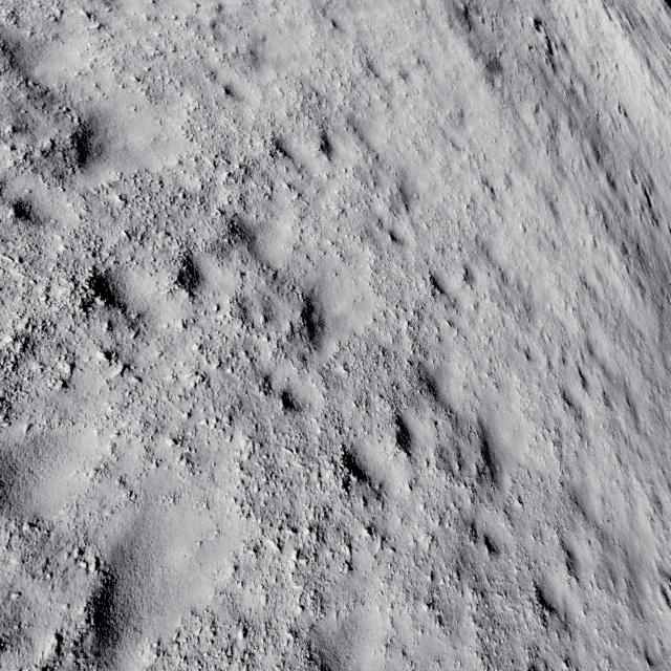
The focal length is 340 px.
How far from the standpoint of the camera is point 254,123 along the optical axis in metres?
6.30

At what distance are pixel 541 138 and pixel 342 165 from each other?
8.72 metres

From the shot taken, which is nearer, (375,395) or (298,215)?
(375,395)

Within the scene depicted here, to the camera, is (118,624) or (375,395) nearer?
(118,624)

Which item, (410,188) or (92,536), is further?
(410,188)

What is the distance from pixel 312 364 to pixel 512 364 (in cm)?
469

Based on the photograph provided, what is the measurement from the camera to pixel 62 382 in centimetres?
376

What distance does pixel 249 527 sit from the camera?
4066 millimetres

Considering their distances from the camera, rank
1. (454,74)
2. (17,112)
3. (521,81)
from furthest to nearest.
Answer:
(521,81)
(454,74)
(17,112)

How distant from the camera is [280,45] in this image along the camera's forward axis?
725 centimetres

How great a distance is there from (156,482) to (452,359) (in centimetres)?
528

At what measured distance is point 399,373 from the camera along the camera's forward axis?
19.4 ft

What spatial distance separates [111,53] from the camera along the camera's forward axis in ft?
17.9

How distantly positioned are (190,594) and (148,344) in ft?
9.45

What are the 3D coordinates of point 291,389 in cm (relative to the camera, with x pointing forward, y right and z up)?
(493, -64, -79)

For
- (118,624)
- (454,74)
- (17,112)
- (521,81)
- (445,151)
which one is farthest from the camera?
(521,81)

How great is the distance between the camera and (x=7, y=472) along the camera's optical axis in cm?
332

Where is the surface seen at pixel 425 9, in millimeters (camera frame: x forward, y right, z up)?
(10367, 2770, 10059)

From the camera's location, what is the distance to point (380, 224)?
22.6 feet

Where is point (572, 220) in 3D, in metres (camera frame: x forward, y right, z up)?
(10.69, 7.56, 3.66)

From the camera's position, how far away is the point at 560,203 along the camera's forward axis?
10.6 m

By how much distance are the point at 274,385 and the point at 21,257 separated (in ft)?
11.2

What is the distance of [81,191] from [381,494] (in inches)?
236
